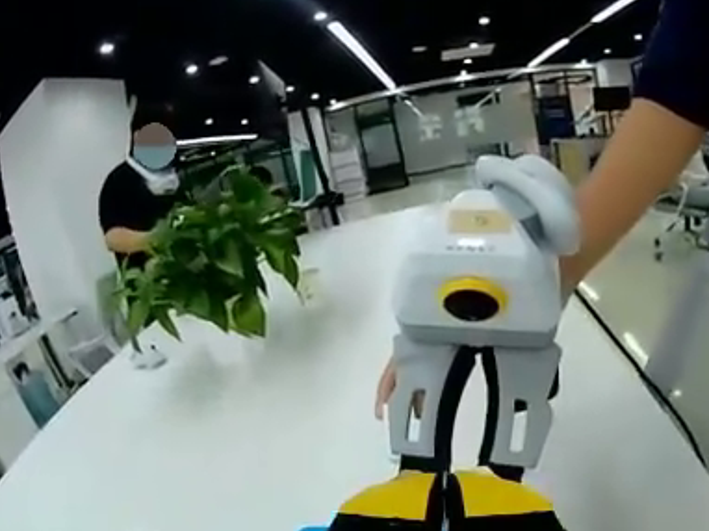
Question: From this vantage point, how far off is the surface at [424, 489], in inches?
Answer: Close to 3.7 inches.

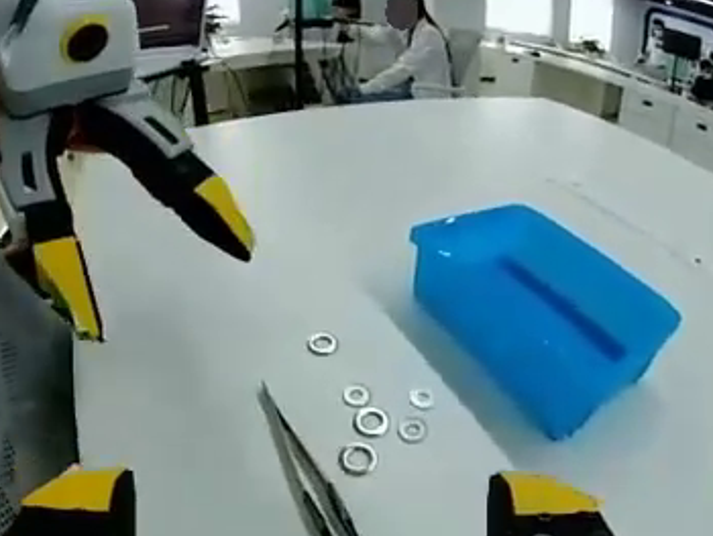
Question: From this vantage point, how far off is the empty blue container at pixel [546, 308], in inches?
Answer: Close to 12.0 inches.

